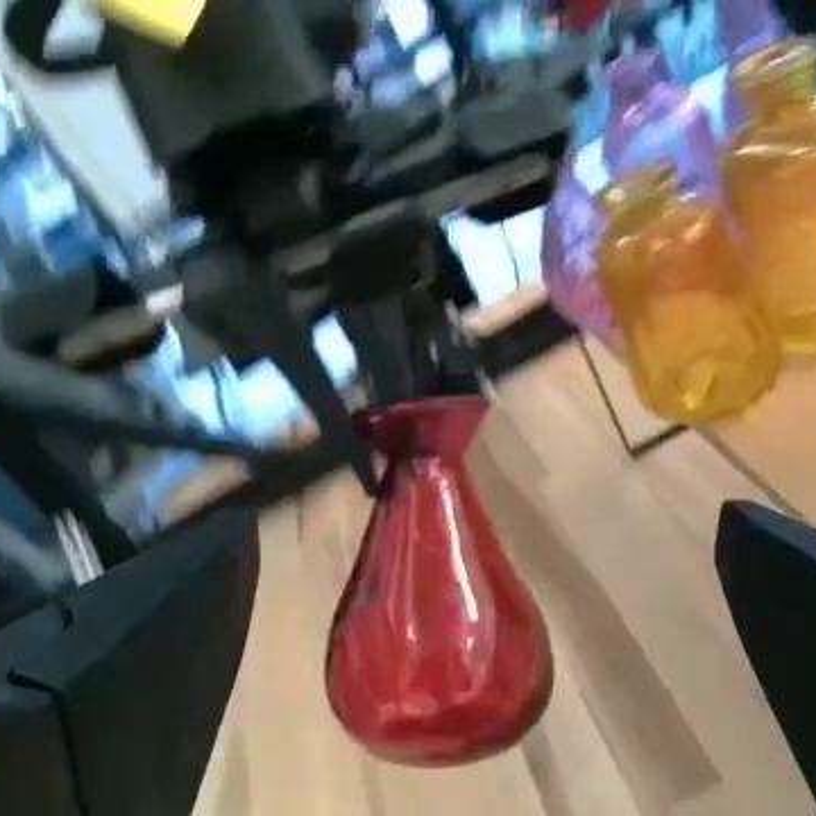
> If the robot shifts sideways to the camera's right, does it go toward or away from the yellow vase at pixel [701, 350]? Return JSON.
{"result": "toward"}
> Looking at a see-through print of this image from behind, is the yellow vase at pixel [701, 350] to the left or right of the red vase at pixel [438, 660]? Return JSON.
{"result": "left"}
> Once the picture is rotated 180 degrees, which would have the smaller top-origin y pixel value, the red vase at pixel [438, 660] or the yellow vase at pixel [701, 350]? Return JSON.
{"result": "the red vase"}
